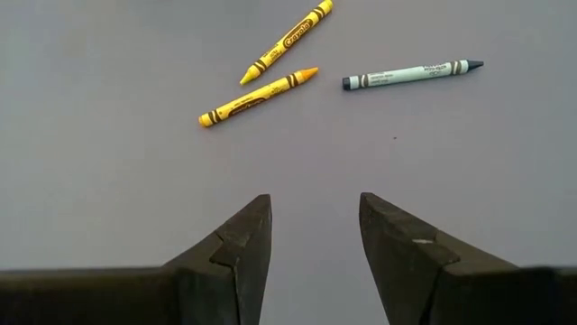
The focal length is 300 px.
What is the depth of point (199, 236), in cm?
19.1
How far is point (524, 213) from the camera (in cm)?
16.8
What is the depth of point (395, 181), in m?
0.183
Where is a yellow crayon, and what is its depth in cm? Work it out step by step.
Location: (289, 81)
Edge pixels: (200, 123), (318, 69)
Apparent span = sqrt((318 - 200)^2 + (123 - 69)^2) = 130 px
Actual span ≈ 9.0 cm
Distance = focal length * actual span / apparent span = 300 * 9.0 / 130 = 20.8 cm
